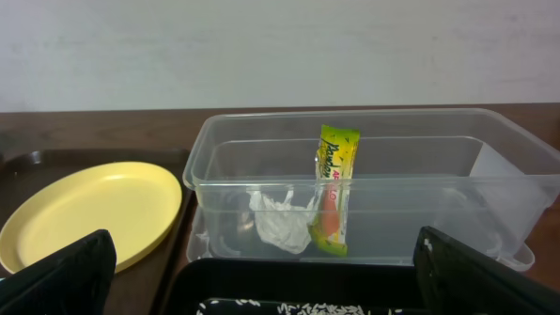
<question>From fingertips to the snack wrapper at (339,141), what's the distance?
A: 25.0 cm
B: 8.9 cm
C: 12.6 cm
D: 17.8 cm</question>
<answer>A</answer>
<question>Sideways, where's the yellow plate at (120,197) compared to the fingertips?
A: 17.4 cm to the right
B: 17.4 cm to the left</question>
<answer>B</answer>
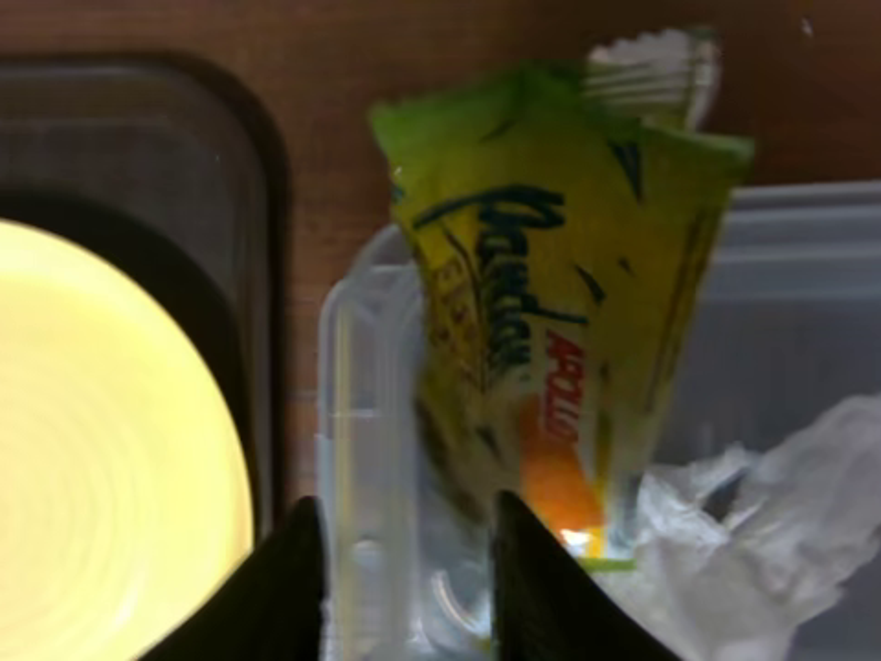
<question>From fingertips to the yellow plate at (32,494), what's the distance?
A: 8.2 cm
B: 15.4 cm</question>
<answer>B</answer>
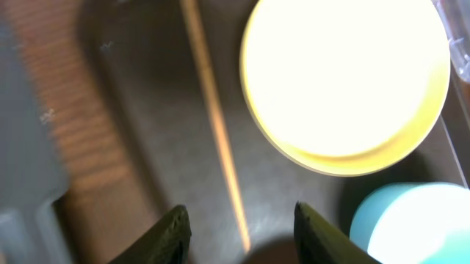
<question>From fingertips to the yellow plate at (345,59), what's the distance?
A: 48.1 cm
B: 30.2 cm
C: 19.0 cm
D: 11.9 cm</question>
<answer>C</answer>
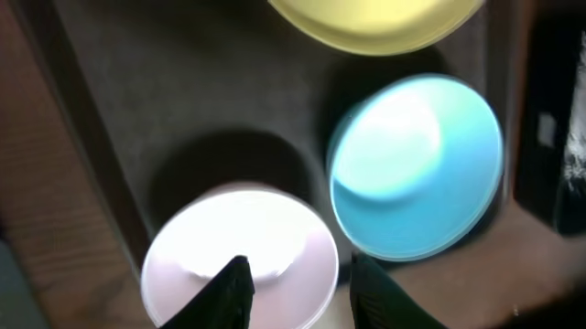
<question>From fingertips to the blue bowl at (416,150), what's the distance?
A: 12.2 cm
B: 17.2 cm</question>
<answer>B</answer>
